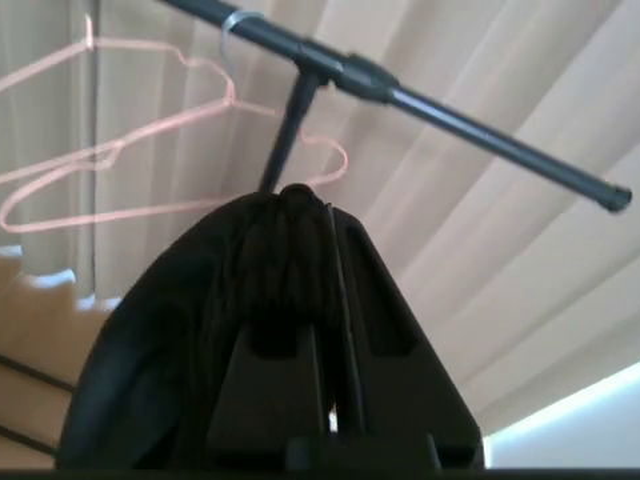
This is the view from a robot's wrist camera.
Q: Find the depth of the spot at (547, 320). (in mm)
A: Approx. 1093 mm.
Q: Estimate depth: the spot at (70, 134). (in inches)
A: Approx. 39.2 in.
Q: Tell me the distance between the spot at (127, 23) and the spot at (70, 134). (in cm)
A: Approx. 37.5 cm.
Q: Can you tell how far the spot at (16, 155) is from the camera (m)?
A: Approx. 1.005 m.
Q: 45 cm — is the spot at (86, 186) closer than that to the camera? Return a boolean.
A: False
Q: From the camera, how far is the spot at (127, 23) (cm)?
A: Approx. 75.9 cm.
